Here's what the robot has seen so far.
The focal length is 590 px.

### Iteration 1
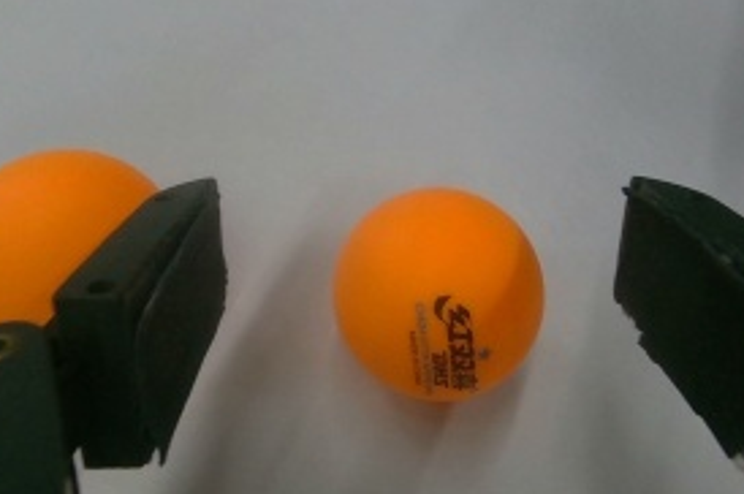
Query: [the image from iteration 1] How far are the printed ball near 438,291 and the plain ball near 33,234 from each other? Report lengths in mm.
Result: 66

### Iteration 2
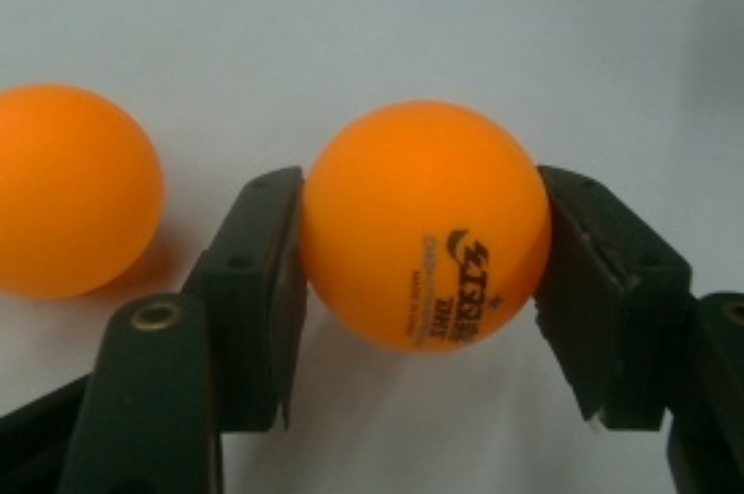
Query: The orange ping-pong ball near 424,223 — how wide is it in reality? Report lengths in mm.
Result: 33
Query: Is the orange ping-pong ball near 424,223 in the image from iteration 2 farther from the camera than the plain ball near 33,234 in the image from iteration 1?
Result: no
